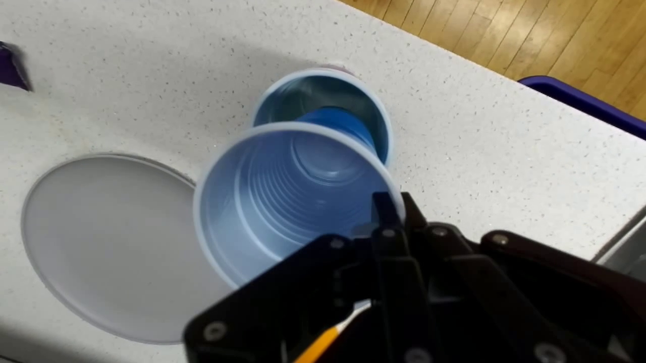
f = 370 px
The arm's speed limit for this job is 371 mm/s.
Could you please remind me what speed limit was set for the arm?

The arm's speed limit is 371 mm/s.

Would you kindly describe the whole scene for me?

The view looks down on a pale speckled countertop, with a black gripper reaching in from the bottom. A light blue cup is at the gripper's tip, overlapping another round container with something bright blue inside it. A flat grey oval object lies to the left, and a wooden floor shows at the top right.

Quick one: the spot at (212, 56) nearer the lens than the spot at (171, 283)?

Yep

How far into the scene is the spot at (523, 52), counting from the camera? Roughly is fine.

1015 millimeters

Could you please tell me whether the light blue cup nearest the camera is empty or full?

The light blue cup nearest the camera looks empty.

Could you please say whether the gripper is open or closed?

The gripper is closed on the rim of a light blue cup.

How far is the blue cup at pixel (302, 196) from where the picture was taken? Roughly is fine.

233 millimeters

